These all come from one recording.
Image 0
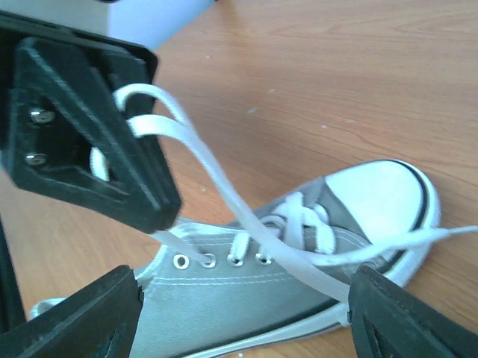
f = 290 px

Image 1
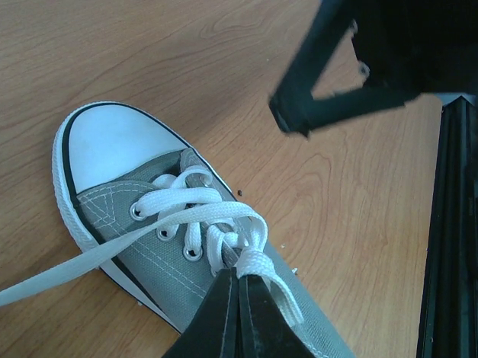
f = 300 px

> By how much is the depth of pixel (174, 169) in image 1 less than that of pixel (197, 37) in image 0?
45.1 centimetres.
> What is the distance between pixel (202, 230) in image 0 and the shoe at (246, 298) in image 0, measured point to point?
4.6 centimetres.
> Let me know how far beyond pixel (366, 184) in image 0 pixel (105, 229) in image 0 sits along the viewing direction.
13.5 centimetres.
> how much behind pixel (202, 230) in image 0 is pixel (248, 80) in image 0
23.6 centimetres.
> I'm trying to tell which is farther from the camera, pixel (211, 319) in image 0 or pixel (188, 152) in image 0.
Pixel (188, 152) in image 0.
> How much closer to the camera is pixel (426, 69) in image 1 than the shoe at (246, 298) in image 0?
3.3 centimetres.
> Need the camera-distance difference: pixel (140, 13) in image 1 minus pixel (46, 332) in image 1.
15.3 centimetres.
